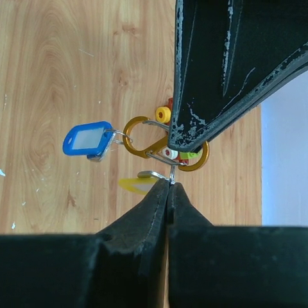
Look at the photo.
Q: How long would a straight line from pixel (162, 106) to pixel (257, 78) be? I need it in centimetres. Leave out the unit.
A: 37.9
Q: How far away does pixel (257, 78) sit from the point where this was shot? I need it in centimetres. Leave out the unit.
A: 11.3
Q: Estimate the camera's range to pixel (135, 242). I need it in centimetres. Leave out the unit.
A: 7.0
